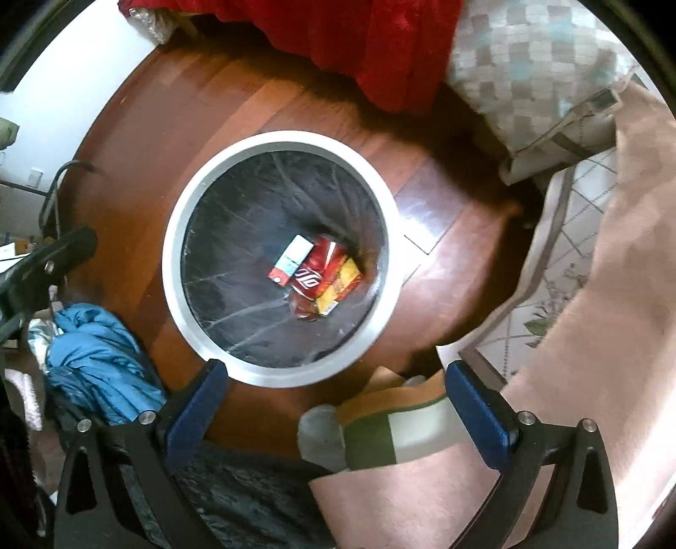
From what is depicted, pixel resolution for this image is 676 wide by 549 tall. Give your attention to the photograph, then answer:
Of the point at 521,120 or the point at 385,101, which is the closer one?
the point at 521,120

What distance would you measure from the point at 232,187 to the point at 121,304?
635 mm

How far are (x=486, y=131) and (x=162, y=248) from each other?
79.5 cm

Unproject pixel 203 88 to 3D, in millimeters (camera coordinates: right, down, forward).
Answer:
(-427, -636, 572)

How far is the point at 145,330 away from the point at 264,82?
753mm

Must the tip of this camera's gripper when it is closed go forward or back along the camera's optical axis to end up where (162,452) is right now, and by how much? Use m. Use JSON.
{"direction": "back", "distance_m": 0.077}

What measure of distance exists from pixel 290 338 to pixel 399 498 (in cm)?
23.5

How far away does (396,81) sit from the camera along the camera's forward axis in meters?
0.327

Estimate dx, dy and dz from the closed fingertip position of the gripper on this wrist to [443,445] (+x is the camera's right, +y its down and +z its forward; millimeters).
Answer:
(87, 94, 43)

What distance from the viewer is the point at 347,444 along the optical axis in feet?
0.805

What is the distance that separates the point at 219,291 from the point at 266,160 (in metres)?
0.172

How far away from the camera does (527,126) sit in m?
0.224

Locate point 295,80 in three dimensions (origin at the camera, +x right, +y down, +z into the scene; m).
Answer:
(-0.106, -0.537, 0.519)

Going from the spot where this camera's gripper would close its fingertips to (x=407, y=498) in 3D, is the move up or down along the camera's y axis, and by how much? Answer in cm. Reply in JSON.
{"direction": "down", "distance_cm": 10.8}

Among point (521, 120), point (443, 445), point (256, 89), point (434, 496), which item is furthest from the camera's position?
point (256, 89)

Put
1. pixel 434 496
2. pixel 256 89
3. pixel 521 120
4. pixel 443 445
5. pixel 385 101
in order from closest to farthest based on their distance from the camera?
pixel 434 496
pixel 443 445
pixel 521 120
pixel 385 101
pixel 256 89

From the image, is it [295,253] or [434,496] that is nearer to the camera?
[434,496]

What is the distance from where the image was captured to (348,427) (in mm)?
263

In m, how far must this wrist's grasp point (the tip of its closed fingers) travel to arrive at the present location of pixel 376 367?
0.375

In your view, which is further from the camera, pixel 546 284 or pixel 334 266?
pixel 334 266

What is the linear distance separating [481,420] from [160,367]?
0.733m

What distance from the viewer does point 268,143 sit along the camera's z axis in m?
0.228

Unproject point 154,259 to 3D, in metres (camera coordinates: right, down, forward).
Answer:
(-0.483, -0.070, 0.568)

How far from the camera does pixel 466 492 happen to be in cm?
11.3

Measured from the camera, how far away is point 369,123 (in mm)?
488

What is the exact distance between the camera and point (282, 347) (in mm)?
297

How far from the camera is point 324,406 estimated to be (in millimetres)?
470
